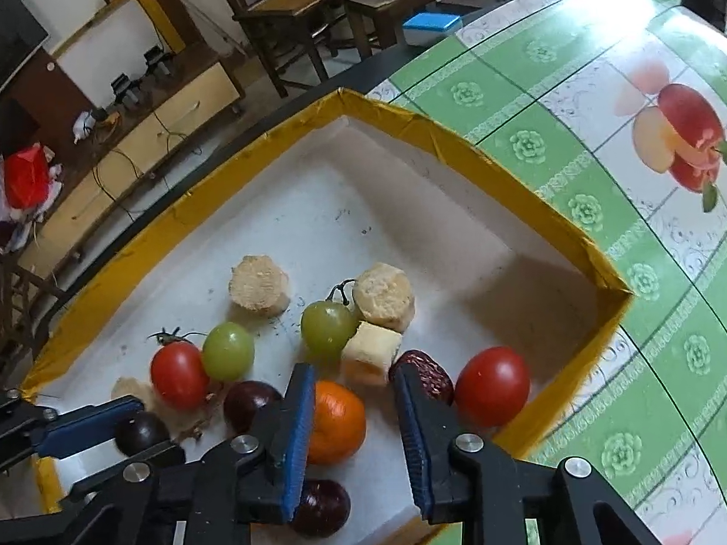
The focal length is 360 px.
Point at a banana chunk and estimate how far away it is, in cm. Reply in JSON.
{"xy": [382, 294], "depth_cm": 15.3}
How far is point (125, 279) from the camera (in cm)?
18.3
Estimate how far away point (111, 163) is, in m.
1.28
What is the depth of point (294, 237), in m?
0.20
